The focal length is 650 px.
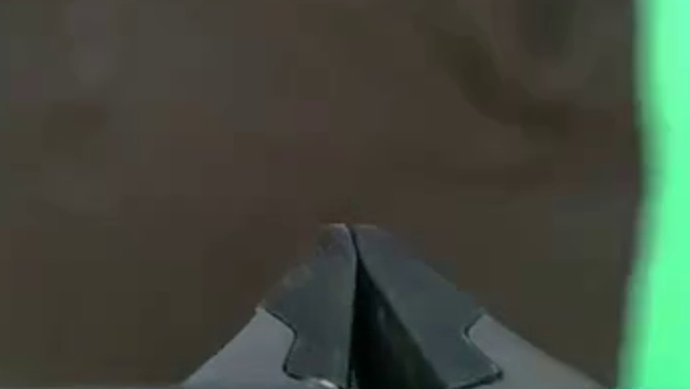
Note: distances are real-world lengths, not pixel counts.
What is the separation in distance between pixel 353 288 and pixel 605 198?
0.343 ft

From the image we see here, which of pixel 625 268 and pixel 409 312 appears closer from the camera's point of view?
pixel 409 312

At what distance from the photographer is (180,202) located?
171 millimetres

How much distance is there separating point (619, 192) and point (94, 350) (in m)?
0.15

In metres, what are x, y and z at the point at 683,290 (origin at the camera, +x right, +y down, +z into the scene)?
(0.079, 0.022, 0.164)

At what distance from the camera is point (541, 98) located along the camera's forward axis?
0.17m

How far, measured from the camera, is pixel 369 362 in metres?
0.09

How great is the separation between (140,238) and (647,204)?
13.1cm

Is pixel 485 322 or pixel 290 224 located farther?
pixel 290 224

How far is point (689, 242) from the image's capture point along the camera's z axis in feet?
0.54

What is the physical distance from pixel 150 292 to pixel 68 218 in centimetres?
3.2

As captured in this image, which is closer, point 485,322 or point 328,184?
point 485,322

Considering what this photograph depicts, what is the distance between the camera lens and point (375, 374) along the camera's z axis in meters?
0.08

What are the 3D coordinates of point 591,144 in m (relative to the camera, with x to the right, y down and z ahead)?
(0.060, -0.013, 0.167)

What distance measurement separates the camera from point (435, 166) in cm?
16.5

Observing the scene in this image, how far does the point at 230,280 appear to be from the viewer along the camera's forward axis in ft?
0.57

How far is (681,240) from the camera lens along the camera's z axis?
165 mm

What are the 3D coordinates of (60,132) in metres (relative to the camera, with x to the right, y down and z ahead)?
(-0.077, -0.017, 0.166)

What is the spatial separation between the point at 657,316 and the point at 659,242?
0.69 inches

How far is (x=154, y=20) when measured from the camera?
0.17 m
